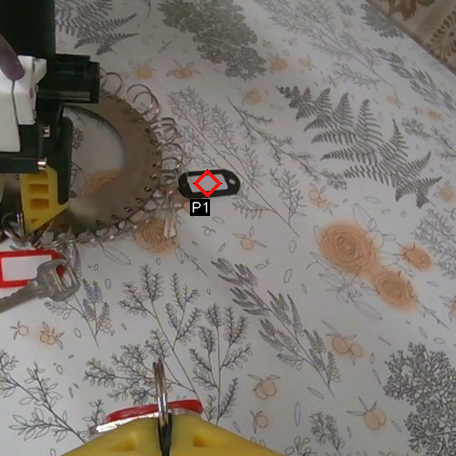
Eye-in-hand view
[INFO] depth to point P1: 35.5 cm
